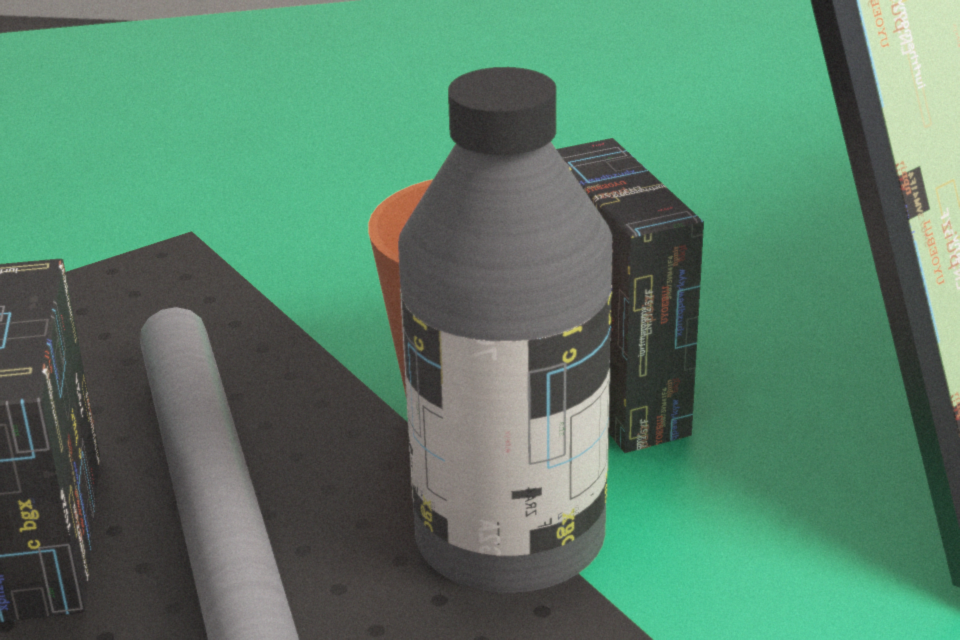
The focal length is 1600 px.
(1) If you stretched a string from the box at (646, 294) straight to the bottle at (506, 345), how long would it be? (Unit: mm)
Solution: Close to 93 millimetres.
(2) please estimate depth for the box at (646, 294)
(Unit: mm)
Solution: 527 millimetres or so.
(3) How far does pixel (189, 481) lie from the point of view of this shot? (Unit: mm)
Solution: Pixel (189, 481) sits about 511 millimetres away.
